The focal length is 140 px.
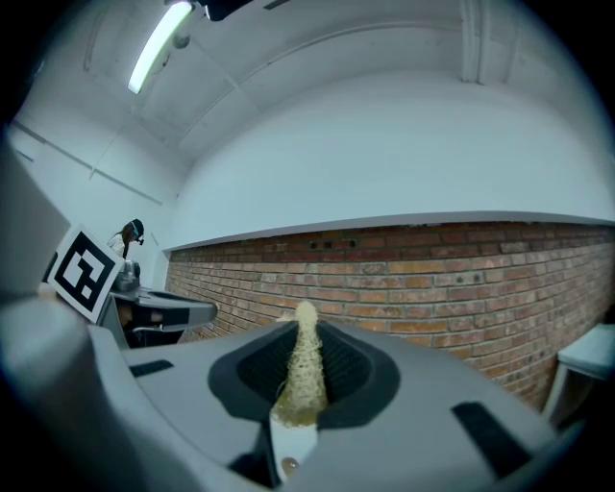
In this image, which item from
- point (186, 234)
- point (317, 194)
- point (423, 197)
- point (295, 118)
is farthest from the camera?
point (186, 234)

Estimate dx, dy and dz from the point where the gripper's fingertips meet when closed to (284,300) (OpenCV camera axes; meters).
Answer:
(-0.114, 0.207, 0.594)

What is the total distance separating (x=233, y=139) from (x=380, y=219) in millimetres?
1845

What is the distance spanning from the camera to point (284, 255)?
0.78 metres

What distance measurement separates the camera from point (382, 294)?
0.53 metres

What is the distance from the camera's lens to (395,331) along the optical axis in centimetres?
46.8

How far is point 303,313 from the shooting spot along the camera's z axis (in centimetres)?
11.8

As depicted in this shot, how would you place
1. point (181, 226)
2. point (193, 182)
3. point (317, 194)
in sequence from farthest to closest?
point (193, 182)
point (181, 226)
point (317, 194)

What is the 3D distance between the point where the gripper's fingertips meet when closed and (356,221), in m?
0.51

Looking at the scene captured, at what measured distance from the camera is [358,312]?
547mm

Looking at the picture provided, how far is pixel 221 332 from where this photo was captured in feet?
2.70

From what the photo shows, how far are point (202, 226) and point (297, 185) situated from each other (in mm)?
906

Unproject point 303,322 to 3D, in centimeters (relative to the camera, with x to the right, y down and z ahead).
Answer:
(-0.5, 6.1, 11.2)

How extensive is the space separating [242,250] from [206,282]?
489 mm

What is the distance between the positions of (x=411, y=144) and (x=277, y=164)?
74.0 cm

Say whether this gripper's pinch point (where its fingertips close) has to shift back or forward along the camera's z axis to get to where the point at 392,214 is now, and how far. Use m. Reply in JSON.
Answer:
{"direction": "forward", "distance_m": 0.363}

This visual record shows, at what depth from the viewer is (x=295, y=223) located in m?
0.63

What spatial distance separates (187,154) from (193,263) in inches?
83.81

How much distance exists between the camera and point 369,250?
601mm

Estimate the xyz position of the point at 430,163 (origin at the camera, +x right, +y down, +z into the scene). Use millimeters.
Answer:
(499, -350, 445)

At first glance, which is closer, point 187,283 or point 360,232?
point 360,232

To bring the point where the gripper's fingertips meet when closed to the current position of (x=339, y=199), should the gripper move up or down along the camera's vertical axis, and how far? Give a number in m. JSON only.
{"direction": "up", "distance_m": 0.255}

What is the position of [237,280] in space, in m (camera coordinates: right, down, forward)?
(-0.462, 0.205, 0.876)

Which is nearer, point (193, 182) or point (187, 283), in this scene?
point (187, 283)

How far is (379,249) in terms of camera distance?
23.05 inches

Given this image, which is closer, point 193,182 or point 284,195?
point 284,195

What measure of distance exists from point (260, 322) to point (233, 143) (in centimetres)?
177.1
